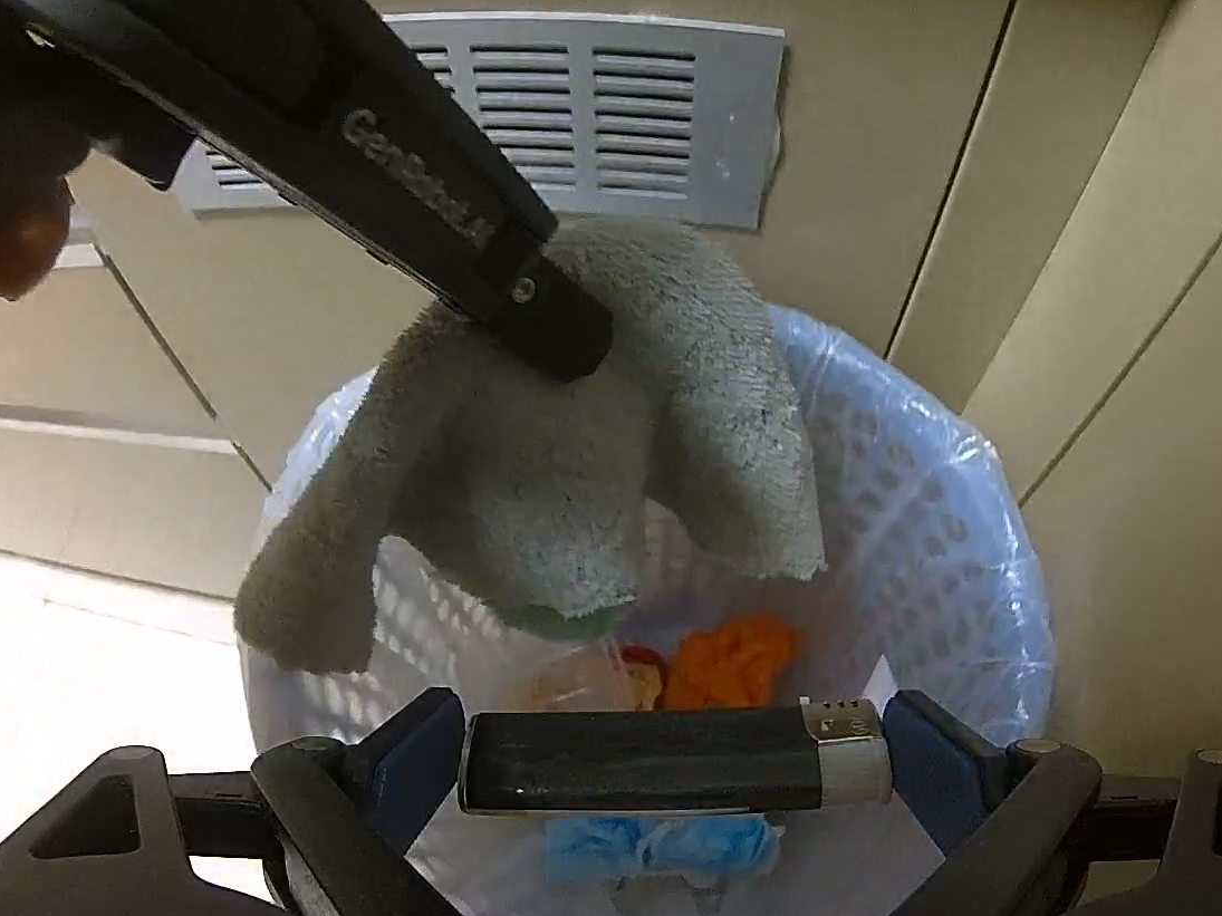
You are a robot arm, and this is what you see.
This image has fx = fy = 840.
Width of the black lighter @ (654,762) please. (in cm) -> Roughly 1.6 cm.
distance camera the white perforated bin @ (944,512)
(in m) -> Roughly 0.256 m.
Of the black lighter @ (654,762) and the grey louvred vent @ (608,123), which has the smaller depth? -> The black lighter.
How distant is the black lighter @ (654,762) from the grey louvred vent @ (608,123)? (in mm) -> Roughly 190 mm.
